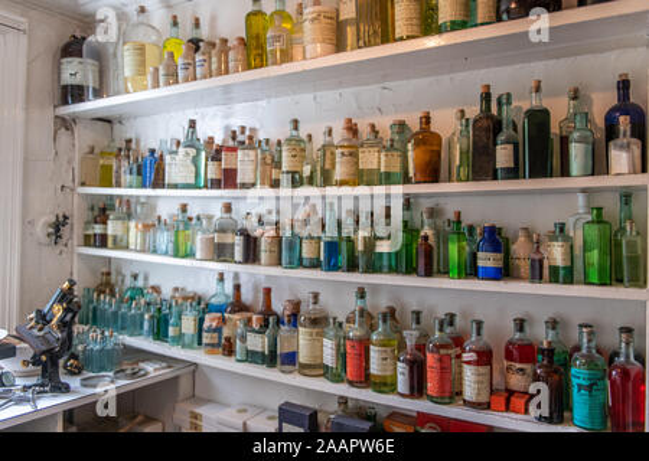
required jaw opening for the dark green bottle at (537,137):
0.06 meters.
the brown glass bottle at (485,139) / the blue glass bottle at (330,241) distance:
0.47 meters.
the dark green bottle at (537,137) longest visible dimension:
0.21 meters.
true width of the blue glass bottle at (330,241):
0.05 meters.
